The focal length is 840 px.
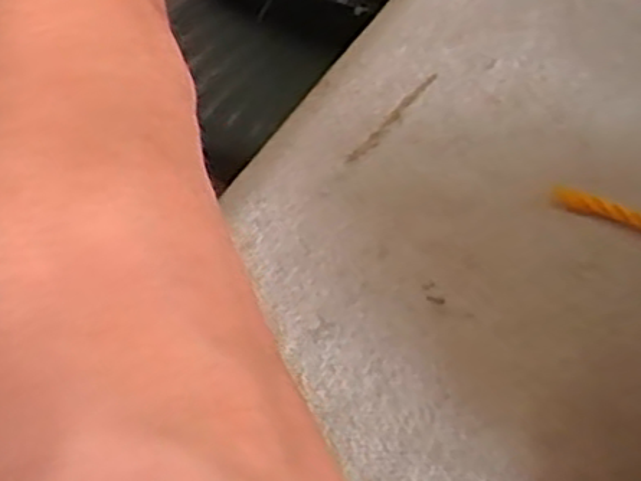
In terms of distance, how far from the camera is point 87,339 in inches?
3.72

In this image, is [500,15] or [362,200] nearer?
[362,200]

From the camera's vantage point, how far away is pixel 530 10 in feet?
0.827

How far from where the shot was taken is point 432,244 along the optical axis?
0.644ft

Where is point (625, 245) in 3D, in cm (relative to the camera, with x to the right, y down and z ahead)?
(7.2, 0.1, 19.9)

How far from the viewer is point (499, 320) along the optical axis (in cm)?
18.5

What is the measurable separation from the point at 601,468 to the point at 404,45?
13.3 cm

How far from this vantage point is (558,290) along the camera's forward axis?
190 millimetres

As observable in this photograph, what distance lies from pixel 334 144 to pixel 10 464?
0.141 m

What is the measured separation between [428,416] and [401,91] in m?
0.099

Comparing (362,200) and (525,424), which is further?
(362,200)

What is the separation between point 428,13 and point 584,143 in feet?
0.214

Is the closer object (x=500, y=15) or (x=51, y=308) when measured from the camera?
(x=51, y=308)

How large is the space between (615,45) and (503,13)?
0.113 ft

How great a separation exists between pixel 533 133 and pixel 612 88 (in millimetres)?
29

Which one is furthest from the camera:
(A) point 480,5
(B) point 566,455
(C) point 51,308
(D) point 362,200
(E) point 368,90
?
(A) point 480,5

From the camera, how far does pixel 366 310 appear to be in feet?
0.599

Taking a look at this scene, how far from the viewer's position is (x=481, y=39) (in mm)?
246

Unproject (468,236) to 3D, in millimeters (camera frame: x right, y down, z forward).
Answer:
(35, -1, 199)

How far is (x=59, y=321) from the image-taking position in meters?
0.094

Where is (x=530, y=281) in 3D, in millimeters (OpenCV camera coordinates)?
(48, 9, 190)

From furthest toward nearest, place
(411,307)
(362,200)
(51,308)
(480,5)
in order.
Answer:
(480,5), (362,200), (411,307), (51,308)

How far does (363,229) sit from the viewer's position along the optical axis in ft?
0.648
